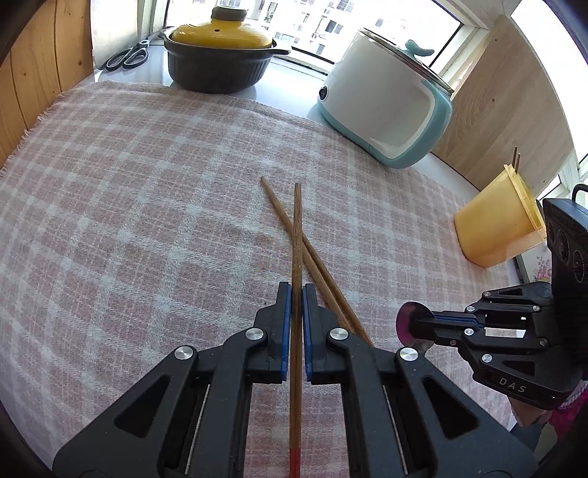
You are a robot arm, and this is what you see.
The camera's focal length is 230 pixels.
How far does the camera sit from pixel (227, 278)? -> Its depth is about 15.8 cm.
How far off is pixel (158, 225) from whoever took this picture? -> Around 15.5 cm.
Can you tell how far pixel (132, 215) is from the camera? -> About 15.0 cm.
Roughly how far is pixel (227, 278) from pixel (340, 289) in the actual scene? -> 9.2 cm or so.
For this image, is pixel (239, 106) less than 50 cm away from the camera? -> yes
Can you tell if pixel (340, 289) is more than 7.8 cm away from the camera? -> yes
